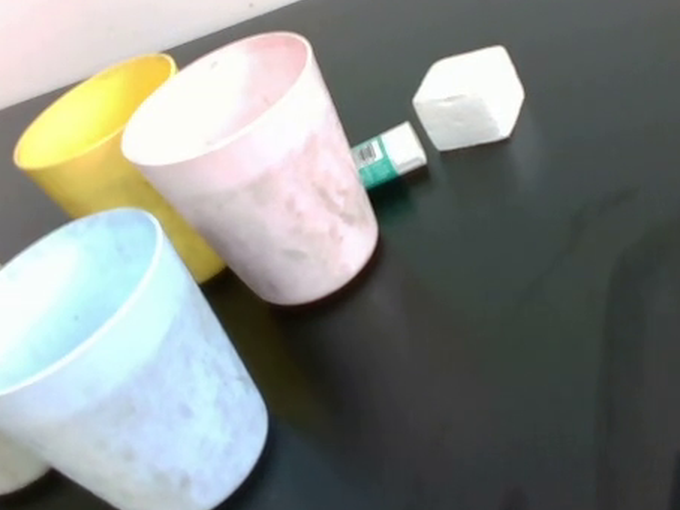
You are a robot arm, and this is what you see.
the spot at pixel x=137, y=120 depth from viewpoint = 36.8cm
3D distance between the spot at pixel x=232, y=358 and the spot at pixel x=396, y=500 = 7.6cm
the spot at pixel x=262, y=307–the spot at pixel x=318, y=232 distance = 5.2cm
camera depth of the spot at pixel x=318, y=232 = 36.5cm
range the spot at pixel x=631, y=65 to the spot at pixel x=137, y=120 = 21.9cm
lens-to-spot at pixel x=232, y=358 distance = 31.7cm
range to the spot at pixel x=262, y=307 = 39.7cm
